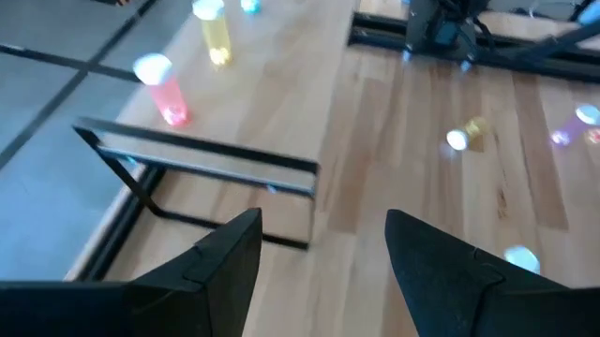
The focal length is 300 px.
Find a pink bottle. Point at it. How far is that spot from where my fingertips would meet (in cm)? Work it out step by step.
Where the fingertips would meet: pixel (330, 224), depth ≈ 11.0 cm
Pink bottle: pixel (153, 65), depth ≈ 23.6 cm
Ahead = object depth - fingertip depth = 23.6 - 11.0 = 12.6 cm
Right of the fingertips ≈ -12.7 cm
Down from the fingertips ≈ -10.2 cm
Straight-line distance = √(ahead² + right² + down²) = √(12.6² + (-12.7)² + (-10.2)²) = 20.6 cm
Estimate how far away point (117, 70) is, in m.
1.73
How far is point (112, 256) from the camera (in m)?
0.36
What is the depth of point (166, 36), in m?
1.90
